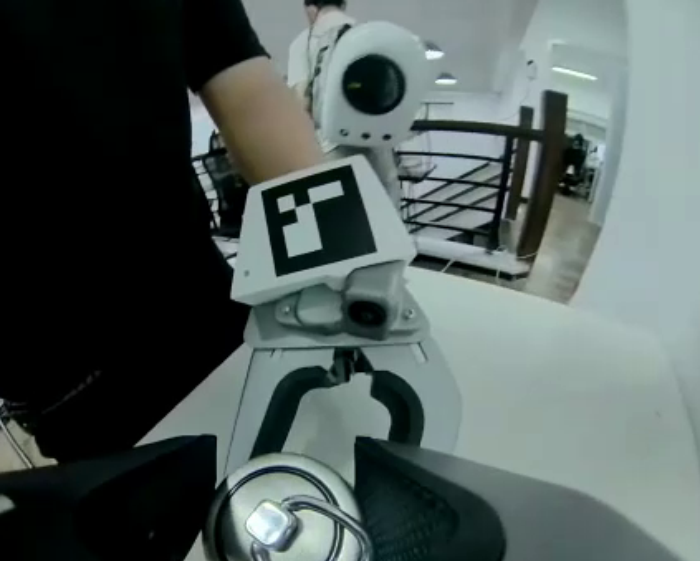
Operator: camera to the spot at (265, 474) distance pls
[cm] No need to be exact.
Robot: Around 7 centimetres
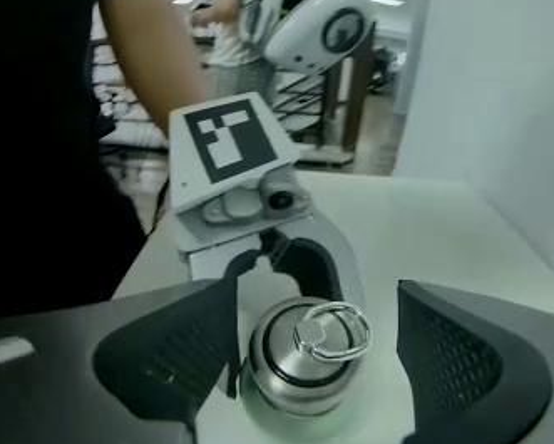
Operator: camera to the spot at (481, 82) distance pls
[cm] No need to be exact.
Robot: Around 41 centimetres
